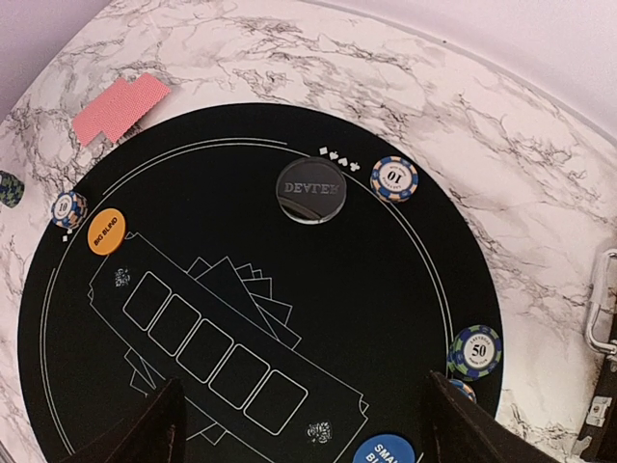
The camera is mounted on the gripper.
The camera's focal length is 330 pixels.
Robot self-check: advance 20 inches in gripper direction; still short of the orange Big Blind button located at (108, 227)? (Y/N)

N

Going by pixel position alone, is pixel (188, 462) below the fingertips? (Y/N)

Y.

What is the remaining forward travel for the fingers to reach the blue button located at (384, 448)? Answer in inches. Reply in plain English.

About 2.1 inches, forward only.

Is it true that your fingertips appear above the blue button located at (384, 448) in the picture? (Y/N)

Y.

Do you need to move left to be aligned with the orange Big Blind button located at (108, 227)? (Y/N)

Y

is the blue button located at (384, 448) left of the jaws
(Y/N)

N

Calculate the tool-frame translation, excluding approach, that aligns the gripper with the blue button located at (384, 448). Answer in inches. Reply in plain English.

The in-plane displacement from the gripper axis to the blue button located at (384, 448) amounts to 2.5 inches to the right and 6.0 inches down.

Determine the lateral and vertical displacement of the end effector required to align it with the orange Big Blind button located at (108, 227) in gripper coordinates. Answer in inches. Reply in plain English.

Go 7.6 inches to the left and 1.6 inches down.

